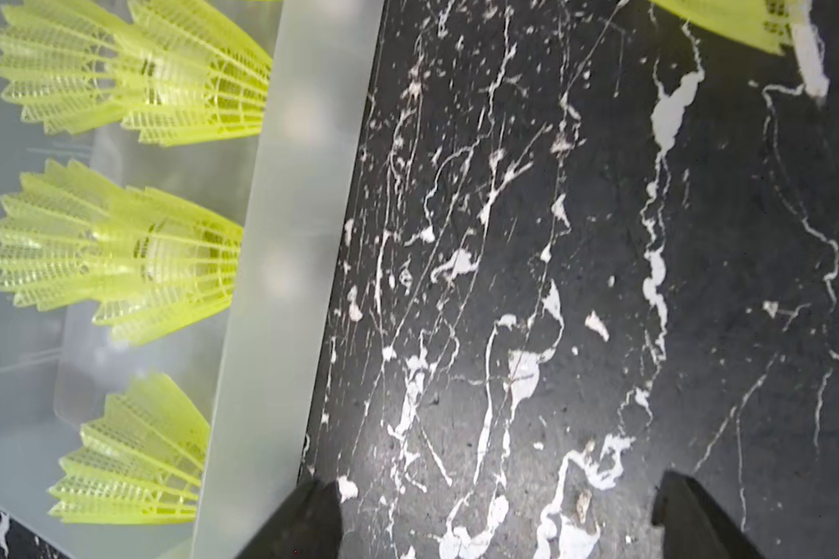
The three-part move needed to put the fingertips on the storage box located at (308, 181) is 3 in to the left, 0 in up and 5 in forward.
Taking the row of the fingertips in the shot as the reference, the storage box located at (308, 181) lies above it.
